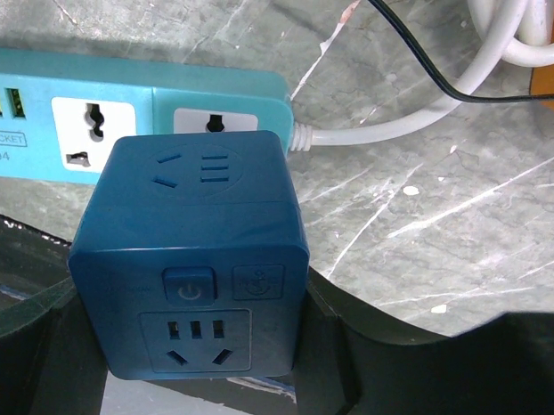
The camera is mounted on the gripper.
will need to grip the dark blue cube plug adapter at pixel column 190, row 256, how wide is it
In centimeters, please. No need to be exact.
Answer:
6 centimeters
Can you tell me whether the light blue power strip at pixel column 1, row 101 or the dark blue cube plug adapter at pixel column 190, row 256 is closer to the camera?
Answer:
the dark blue cube plug adapter
